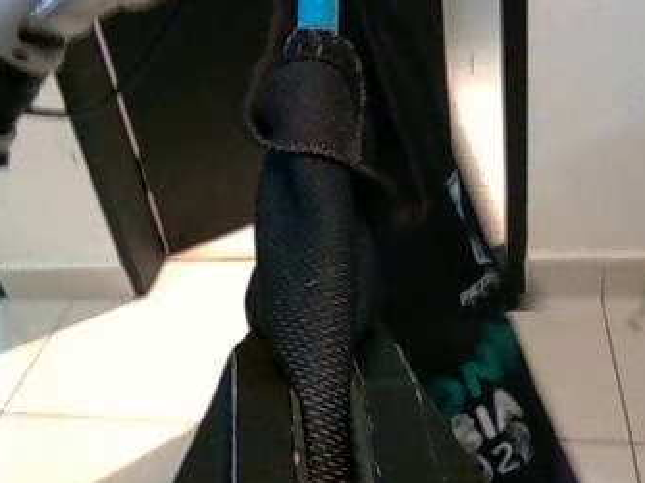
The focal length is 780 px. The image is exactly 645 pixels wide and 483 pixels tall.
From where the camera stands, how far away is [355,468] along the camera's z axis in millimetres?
74

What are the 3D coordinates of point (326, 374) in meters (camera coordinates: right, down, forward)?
(0.000, 0.014, 0.080)

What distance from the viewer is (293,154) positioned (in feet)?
0.326

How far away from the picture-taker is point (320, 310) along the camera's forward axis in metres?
0.084

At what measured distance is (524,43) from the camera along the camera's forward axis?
1107 millimetres

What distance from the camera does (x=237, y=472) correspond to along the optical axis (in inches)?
2.77

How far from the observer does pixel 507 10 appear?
3.580 feet

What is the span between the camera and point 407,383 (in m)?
0.084

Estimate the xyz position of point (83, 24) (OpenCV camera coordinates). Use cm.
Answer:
(-11.0, -10.0, 34.2)

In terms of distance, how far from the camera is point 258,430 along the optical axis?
0.075m

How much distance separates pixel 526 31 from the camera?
110.1 cm

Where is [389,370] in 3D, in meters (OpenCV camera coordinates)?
(0.007, 0.014, 0.085)

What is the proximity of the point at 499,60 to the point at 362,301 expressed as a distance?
1109 mm
